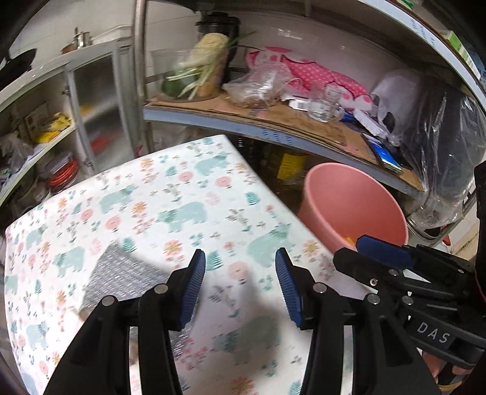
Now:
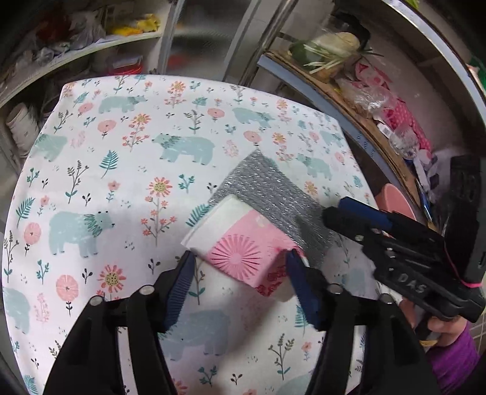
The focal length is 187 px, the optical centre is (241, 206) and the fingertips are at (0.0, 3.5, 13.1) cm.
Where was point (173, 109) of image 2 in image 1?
[61, 227]
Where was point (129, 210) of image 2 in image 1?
[52, 318]
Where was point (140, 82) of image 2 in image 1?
[41, 211]
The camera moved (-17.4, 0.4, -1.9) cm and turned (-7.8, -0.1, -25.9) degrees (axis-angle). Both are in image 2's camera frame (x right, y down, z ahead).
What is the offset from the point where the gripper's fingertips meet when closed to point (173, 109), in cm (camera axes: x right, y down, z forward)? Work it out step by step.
In image 1: (61, 227)
Lens distortion: too large to triangulate
Depth by eye ≈ 19.7 cm
Right of the camera ≈ -8.4 cm
Down from the camera ≈ -11.9 cm
Offset = (right, down, depth) - fingertips = (-8.4, -11.9, 19.7) - (0.0, 3.5, 13.1) = (-8.4, -15.4, 6.6) cm
Between the fingers? no
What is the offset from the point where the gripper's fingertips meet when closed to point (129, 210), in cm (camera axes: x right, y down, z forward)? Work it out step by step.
In image 1: (52, 318)
Lens distortion: too large to triangulate
Depth by eye ≈ 13.1 cm
Right of the camera ≈ -9.1 cm
Down from the camera ≈ 0.4 cm
Offset = (right, down, depth) - fingertips = (-9.1, 0.4, 13.1) - (0.0, 3.5, 13.1) = (-9.1, -3.1, 0.0) cm
Between the fingers? no
